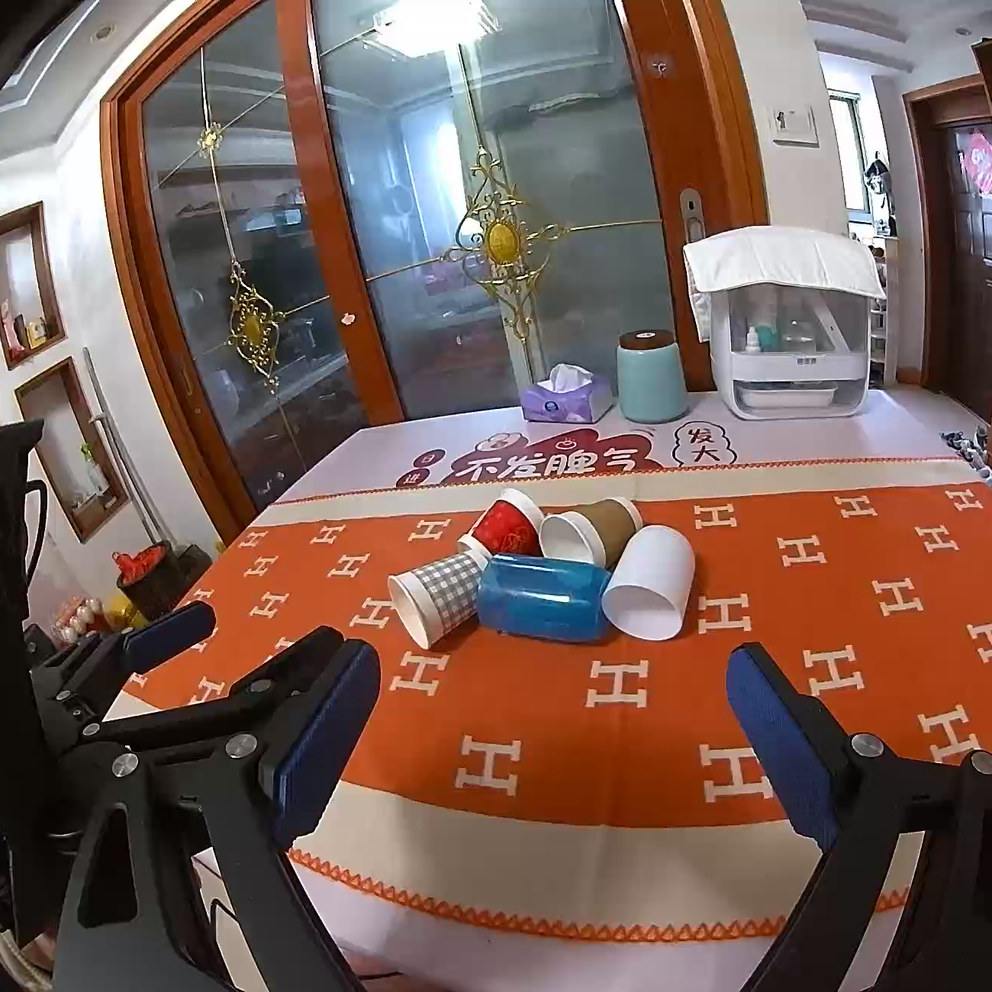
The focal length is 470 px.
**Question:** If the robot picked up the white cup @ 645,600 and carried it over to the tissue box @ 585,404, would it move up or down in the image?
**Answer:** up

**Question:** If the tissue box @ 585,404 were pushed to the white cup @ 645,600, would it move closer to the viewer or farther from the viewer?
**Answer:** closer

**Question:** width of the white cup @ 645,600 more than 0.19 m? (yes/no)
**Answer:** no

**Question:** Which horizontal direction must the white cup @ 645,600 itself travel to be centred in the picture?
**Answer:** left

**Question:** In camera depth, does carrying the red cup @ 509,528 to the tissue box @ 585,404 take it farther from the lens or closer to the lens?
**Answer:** farther

